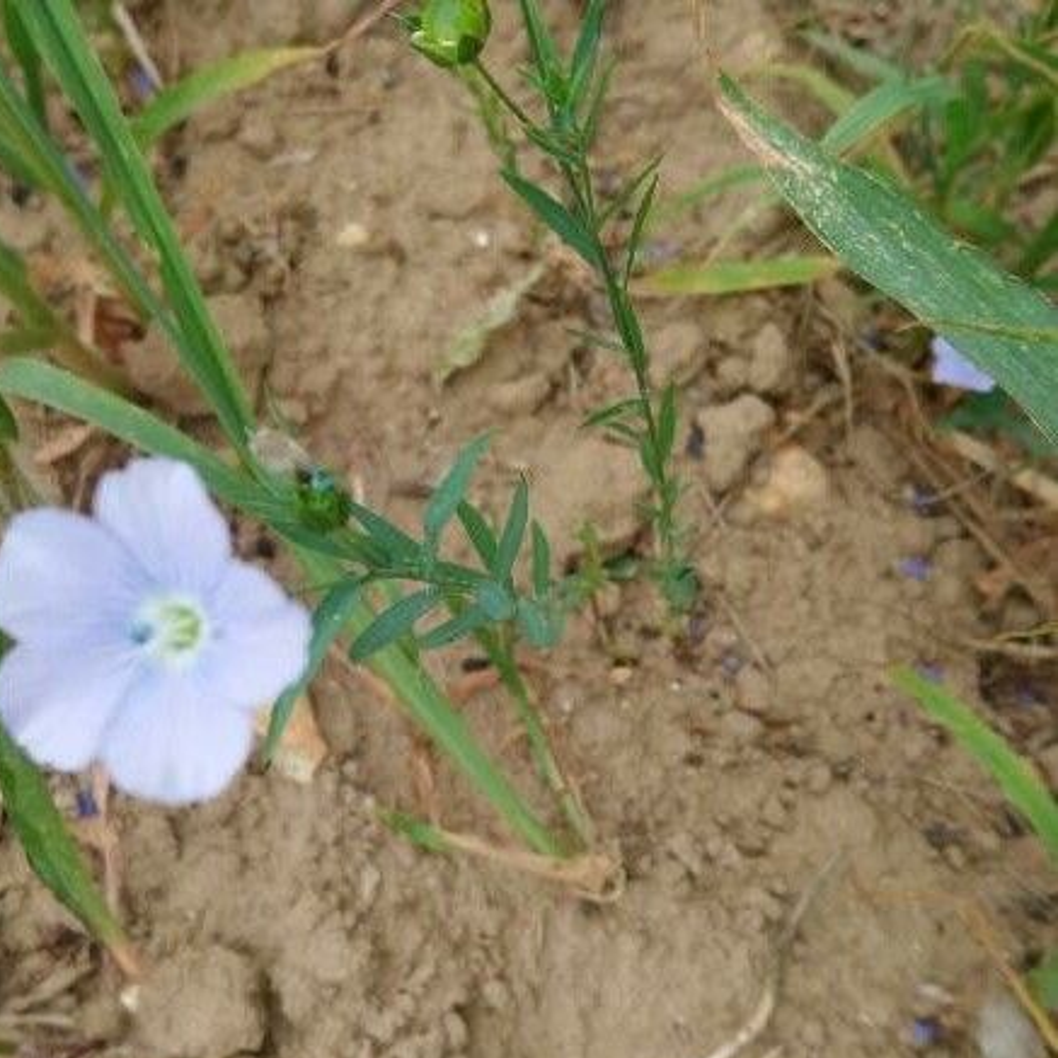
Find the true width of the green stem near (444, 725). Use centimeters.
Roughly 0.3 cm
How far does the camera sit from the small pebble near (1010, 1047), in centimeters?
Roughly 20.3 cm
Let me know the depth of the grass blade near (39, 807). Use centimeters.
Roughly 18.7 cm
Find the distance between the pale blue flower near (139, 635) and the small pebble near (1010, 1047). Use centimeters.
Roughly 9.5 cm
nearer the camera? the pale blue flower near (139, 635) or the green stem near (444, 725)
The pale blue flower
